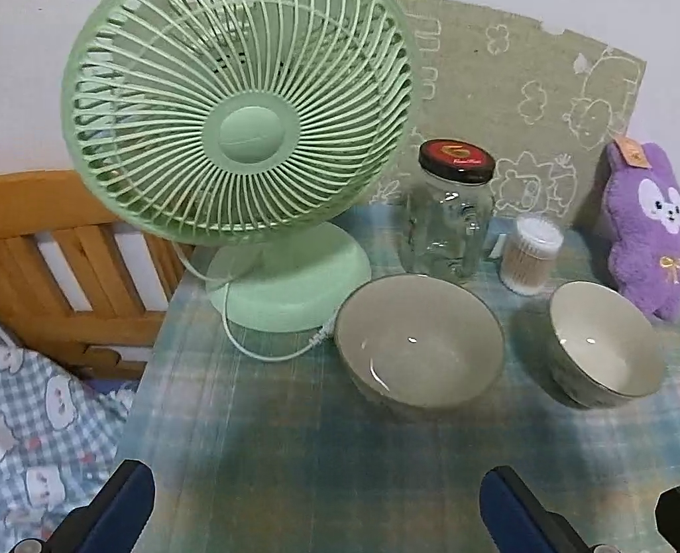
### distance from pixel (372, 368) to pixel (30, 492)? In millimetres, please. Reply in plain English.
I'd say 536mm.

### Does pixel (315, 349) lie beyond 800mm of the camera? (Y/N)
N

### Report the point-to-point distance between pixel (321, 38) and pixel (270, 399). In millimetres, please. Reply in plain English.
They're about 266mm apart.

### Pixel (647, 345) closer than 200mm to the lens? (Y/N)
N

